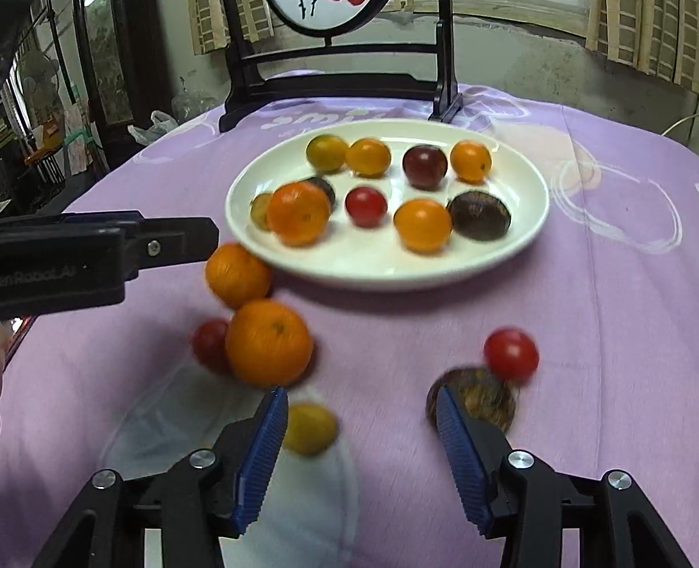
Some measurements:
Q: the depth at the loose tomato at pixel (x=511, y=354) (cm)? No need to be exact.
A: 15
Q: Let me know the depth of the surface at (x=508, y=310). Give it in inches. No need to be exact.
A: 8
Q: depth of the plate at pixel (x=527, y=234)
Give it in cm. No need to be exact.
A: 19
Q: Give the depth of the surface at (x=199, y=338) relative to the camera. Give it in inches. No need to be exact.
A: 7
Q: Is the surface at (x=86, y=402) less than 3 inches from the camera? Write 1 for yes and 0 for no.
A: 0
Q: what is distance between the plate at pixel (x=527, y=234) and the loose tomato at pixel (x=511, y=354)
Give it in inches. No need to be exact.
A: 3
